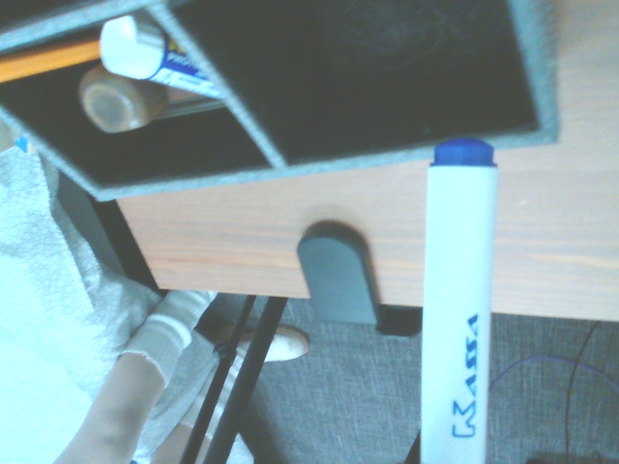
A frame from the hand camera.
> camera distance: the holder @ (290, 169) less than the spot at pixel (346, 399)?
yes
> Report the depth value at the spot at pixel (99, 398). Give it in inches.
45.1 in
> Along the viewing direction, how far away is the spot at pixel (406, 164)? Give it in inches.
11.0 in
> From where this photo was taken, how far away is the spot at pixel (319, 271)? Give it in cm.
32.8 cm
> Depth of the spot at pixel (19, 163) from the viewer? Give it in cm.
92.8 cm
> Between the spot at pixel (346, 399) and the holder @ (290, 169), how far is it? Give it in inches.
57.7 in
